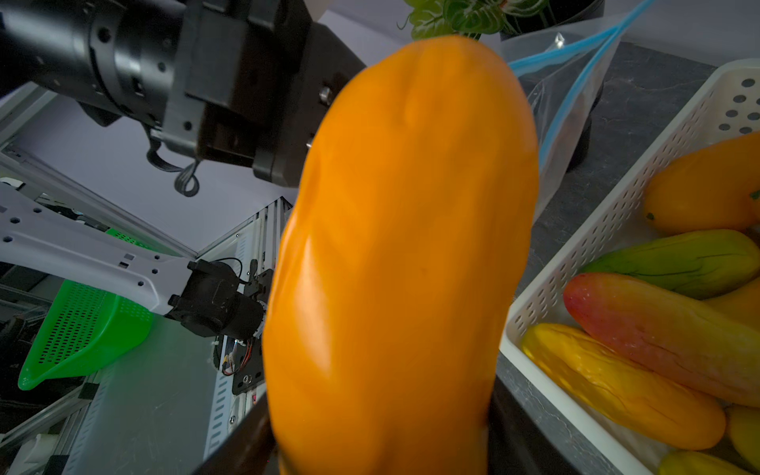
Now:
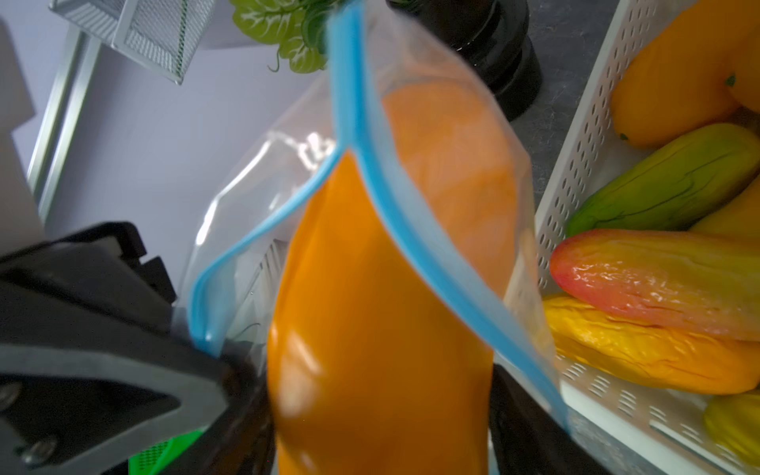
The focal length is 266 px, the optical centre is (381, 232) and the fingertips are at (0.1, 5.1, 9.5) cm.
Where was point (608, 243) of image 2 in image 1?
[626, 281]
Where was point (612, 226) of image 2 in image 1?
[628, 275]
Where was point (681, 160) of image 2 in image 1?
[696, 247]
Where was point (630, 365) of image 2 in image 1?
[610, 396]
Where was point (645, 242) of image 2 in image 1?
[657, 290]
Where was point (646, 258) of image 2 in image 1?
[657, 302]
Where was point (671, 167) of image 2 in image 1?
[687, 248]
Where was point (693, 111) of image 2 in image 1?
[714, 214]
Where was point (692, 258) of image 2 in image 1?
[696, 312]
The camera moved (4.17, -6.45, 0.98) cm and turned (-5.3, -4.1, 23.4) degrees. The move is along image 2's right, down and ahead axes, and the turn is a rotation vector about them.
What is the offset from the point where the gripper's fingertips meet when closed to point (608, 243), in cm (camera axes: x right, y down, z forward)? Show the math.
In image 1: (626, 281)
Lens distortion: small
Corrected for the turn = (626, 281) rotated by (5.3, 4.1, -23.4) degrees = (659, 146)
Parallax in y = 146 - 243 = -97 px
Pixels from centre = 146 - 232 = -86 px
Depth = (focal length * move down - pixels from centre * move ahead) / parallax = (266 * (-6.45) - (-86) * 0.98) / (-97) = (-1715.7 - (-84.28)) / (-97) = -1631.42 / (-97) = 16.8 cm
Right of the camera = (x - centre x) * depth / focal length = (608 - 381) * 16.8 / 266 = 14.3 cm
Down from the camera = (y - centre y) * depth / focal length = (243 - 232) * 16.8 / 266 = 0.7 cm
Offset = (right, down, depth) - fingertips = (14.3, 0.7, 16.8) - (0.1, 5.1, 9.5) = (14.2, -4.4, 7.3) cm
Is that point where the fingertips would close? no
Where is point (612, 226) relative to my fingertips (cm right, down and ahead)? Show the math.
In image 1: (628, 275)
Lens distortion: small
Corrected for the turn = (628, 275) rotated by (5.3, 4.1, -23.4) degrees = (659, 139)
Parallax in y = 139 - 226 = -87 px
Pixels from centre = 139 - 232 = -93 px
Depth = (focal length * move down - pixels from centre * move ahead) / parallax = (266 * (-6.45) - (-93) * 0.98) / (-87) = (-1715.7 - (-91.14)) / (-87) = -1624.56 / (-87) = 18.7 cm
Right of the camera = (x - centre x) * depth / focal length = (612 - 381) * 18.7 / 266 = 16.2 cm
Down from the camera = (y - centre y) * depth / focal length = (226 - 232) * 18.7 / 266 = -0.4 cm
Offset = (right, down, depth) - fingertips = (16.2, -0.4, 18.7) - (0.1, 5.1, 9.5) = (16.1, -5.5, 9.2) cm
Is that point where the fingertips would close? no
